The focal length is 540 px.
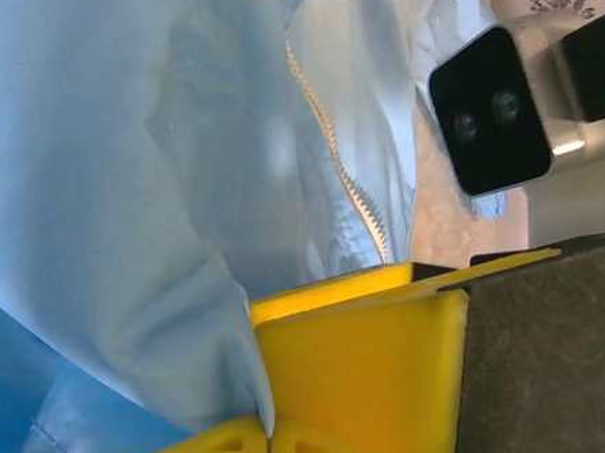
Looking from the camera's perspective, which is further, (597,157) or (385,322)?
(597,157)

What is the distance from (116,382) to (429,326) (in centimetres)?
5.4

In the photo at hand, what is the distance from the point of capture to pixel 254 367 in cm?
8.9

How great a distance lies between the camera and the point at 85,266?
3.88 inches

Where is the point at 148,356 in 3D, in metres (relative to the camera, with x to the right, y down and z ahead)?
(-0.027, 0.023, 0.092)

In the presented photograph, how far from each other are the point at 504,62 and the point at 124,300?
0.370ft

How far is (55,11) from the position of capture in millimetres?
108

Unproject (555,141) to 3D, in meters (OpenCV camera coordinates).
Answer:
(0.062, -0.021, 0.137)

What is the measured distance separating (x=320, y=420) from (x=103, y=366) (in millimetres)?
39

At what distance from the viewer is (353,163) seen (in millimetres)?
275

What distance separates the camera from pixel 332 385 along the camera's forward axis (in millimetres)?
87

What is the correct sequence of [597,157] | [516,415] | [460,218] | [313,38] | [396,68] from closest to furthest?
[516,415] < [597,157] < [313,38] < [396,68] < [460,218]

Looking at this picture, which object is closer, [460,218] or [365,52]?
[365,52]

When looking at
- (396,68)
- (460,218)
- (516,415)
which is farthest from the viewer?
(460,218)

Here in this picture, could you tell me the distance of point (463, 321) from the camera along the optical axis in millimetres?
80

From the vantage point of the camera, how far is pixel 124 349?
0.305ft

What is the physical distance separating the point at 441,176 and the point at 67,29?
396mm

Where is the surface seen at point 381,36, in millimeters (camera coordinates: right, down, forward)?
(41, -98, 286)

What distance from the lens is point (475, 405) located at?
8.0cm

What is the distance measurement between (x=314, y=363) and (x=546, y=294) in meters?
0.038

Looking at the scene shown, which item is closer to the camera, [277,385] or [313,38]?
[277,385]

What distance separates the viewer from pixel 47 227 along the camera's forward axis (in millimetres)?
99

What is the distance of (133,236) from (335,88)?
0.182 m
